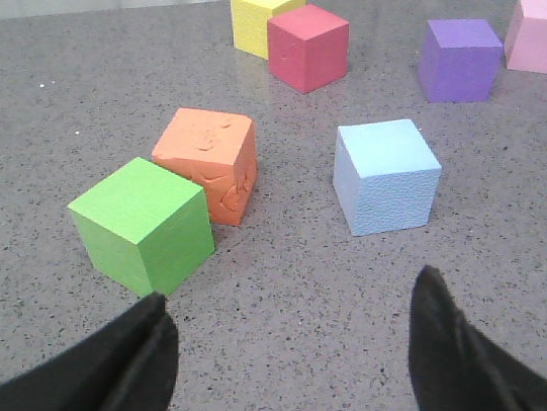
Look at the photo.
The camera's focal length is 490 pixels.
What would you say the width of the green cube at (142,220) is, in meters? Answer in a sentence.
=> The real width of the green cube at (142,220) is roughly 0.093 meters.
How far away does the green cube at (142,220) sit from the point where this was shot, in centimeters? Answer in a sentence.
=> The z-distance from the camera to the green cube at (142,220) is 30.2 centimeters.
